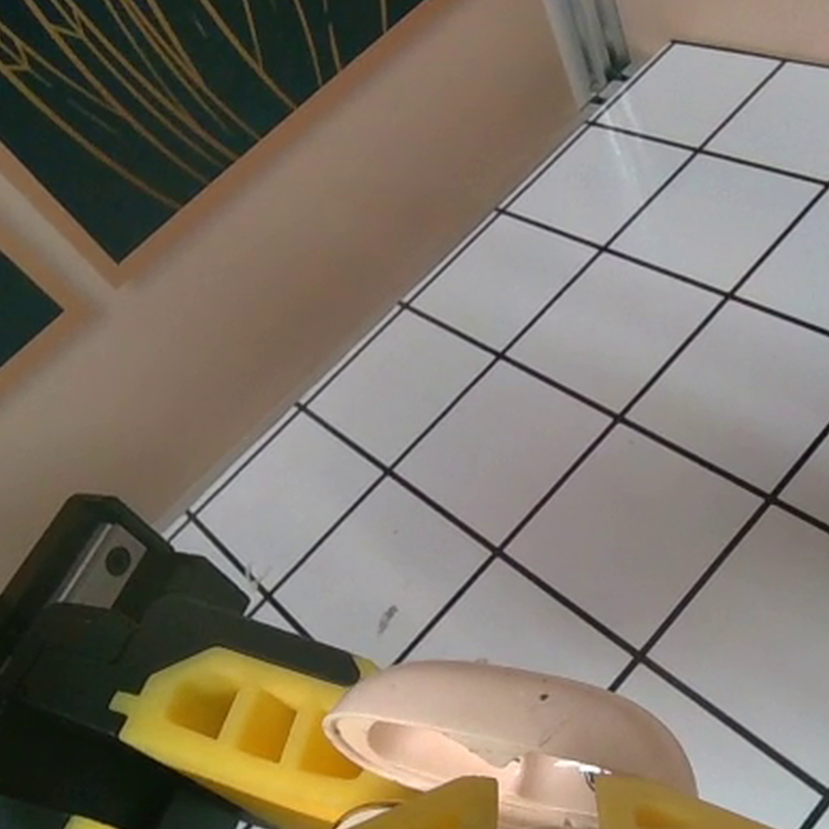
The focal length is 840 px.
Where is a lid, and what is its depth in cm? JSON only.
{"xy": [423, 723], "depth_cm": 10.9}
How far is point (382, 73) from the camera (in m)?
0.583
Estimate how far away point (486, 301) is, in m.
0.556
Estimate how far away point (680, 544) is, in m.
0.411
